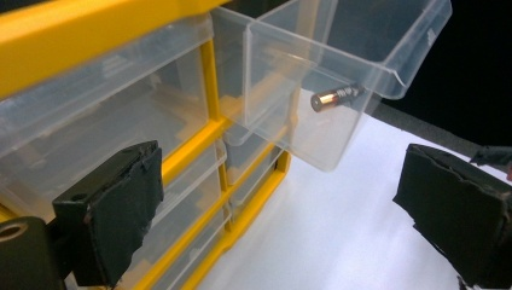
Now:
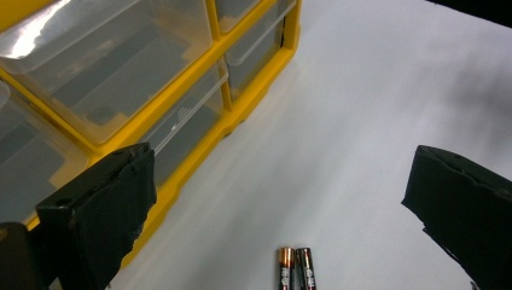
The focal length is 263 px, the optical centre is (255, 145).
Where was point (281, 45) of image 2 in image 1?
[275, 167]
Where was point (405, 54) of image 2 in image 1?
[378, 176]
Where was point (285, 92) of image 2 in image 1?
[278, 209]
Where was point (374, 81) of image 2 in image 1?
[354, 200]
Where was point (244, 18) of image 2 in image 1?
[247, 169]
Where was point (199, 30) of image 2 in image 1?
[214, 190]
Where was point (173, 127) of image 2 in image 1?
[186, 264]
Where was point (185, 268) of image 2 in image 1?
out of view
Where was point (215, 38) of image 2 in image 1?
[224, 188]
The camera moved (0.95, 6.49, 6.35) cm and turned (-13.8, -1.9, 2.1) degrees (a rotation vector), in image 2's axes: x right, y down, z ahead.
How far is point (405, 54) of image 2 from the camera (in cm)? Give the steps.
Same point in image 1: (378, 176)
Lens distortion: small
With the camera's turn undone = (378, 176) rotated by (13.8, 1.9, -2.1) degrees = (389, 108)
Parallax in y = 108 - 54 = 54 px
Pixels from centre = 108 - 145 = -37 px
Depth = (focal length · move down - pixels from centre · move ahead) / parallax = (263 · 6.49 - (-37) · 6.35) / 54 = (1706.87 - (-234.95)) / 54 = 1941.82 / 54 = 36.0 cm
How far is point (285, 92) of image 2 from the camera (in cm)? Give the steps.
Same point in image 1: (278, 209)
Lens distortion: small
With the camera's turn undone = (278, 209) rotated by (13.8, 1.9, -2.1) degrees = (287, 144)
Parallax in y = 144 - 92 = 52 px
Pixels from centre = 144 - 145 = -1 px
Depth = (focal length · move down - pixels from centre · move ahead) / parallax = (263 · 6.49 - (-1) · 6.35) / 52 = (1706.87 - (-6.35)) / 52 = 1713.22 / 52 = 32.9 cm
